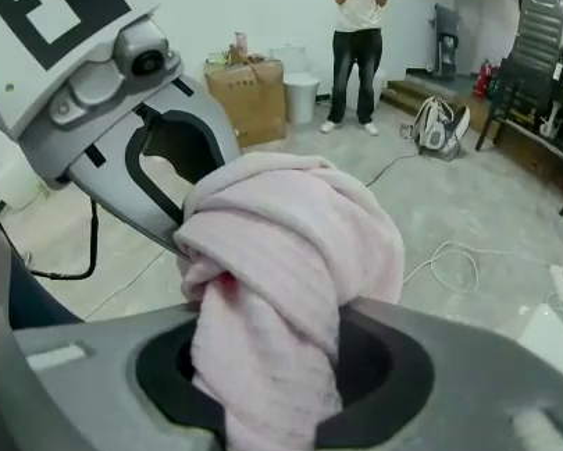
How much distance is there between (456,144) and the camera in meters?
1.258

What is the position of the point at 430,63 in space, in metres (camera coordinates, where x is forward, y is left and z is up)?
(2.281, -2.391, 2.462)

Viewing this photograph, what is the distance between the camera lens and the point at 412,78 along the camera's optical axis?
225.1 cm

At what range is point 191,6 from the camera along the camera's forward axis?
1199 mm

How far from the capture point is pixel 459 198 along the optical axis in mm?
1115

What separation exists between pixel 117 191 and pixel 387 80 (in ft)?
11.276

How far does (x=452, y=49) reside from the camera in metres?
1.932

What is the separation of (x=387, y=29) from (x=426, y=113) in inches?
64.46

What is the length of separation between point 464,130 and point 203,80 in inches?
96.11

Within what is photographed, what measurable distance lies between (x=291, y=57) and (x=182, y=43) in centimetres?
109.2

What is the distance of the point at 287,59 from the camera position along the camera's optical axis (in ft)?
5.588

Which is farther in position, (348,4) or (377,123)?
(377,123)

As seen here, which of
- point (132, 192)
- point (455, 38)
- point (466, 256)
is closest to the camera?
point (132, 192)

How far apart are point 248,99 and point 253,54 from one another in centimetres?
70.5

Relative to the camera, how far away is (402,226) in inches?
40.99

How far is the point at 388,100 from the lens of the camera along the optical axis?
220.5 centimetres

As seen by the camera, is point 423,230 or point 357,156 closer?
point 423,230

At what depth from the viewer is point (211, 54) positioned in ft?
5.173

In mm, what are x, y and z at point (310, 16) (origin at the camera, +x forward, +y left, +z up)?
(1523, -301, 2145)

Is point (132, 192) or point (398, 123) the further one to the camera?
point (398, 123)

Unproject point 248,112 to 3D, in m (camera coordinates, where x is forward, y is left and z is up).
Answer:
(1.451, 0.263, 0.859)

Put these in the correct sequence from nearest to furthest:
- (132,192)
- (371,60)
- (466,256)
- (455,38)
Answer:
(132,192) < (466,256) < (371,60) < (455,38)

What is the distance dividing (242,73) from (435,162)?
1.626 m
